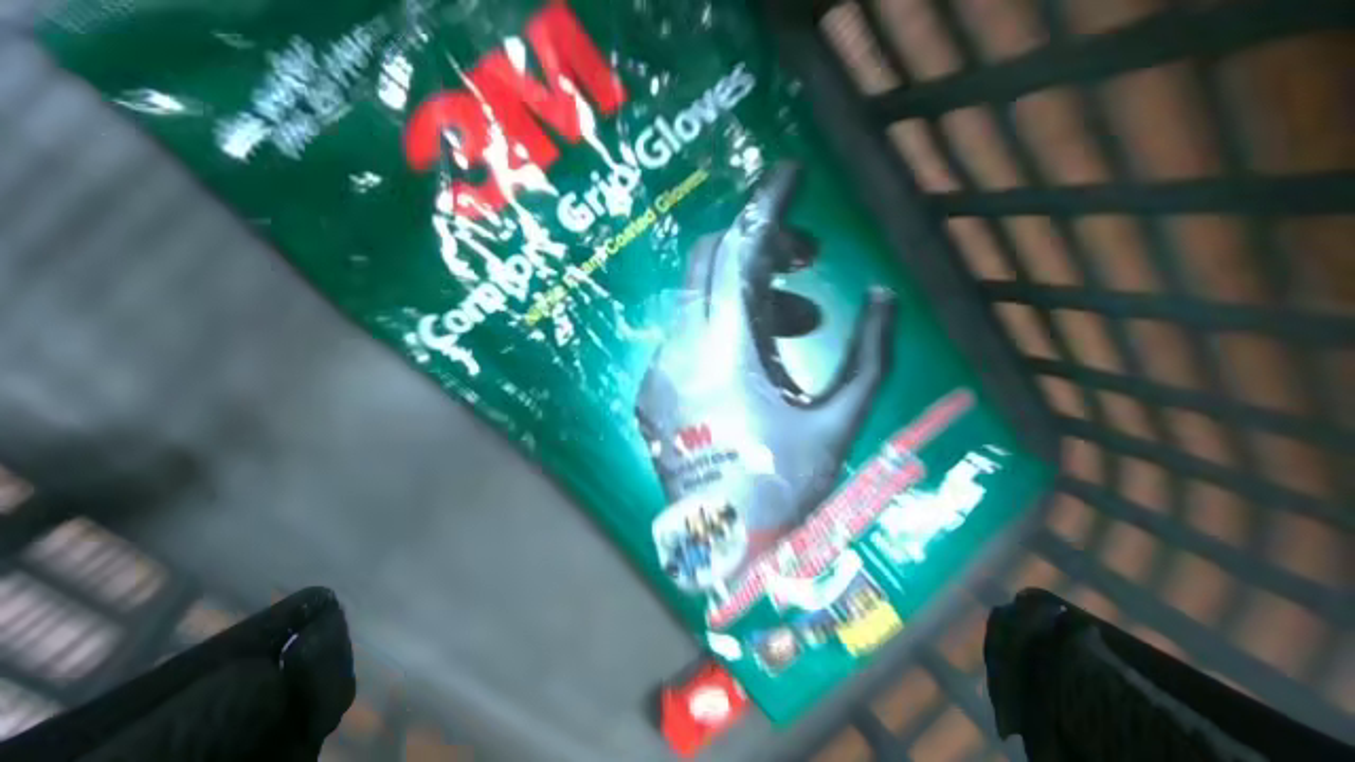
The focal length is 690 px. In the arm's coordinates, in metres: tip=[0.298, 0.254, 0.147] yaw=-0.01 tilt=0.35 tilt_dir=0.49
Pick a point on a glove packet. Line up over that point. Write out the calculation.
Glove packet: pixel (634, 337)
Spot straight below the gripper: (548, 377)
Offset right in the picture: about 0.027 m
Offset up in the picture: about 0.011 m
Picture right, in the arm's axes = (cos(yaw), sin(yaw)) = (cos(-0.01), sin(-0.01)) = (1.000, -0.010)
Picture up, in the arm's axes = (-sin(yaw), cos(yaw)) = (0.010, 1.000)
Move = offset right * picture right + offset up * picture up = 0.027 * (1.000, -0.010) + 0.011 * (0.010, 1.000) = (0.027, 0.011) m
Target = tip + move = (0.298, 0.254) + (0.027, 0.011) = (0.325, 0.265) m
Length of the move = sqrt(0.027^2 + 0.011^2) = 0.029 m
Already lined up (within 0.02 m)? 0.029 >= 0.02, so no
